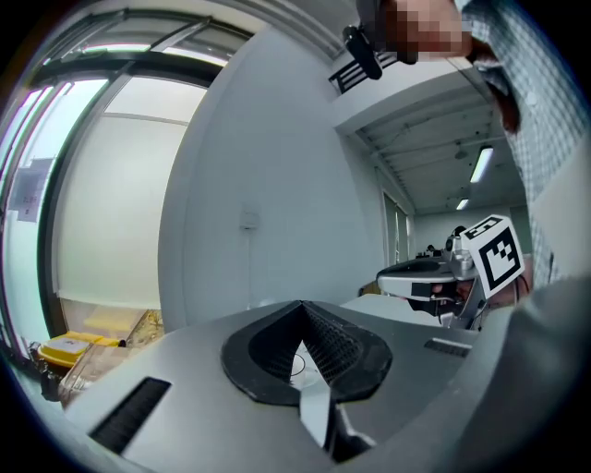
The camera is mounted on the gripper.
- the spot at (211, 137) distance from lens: 20.7 in
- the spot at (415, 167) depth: 81.2 in
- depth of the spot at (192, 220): 18.9 in
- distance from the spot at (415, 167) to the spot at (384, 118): 57.1 in
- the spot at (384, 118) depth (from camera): 49.1 in
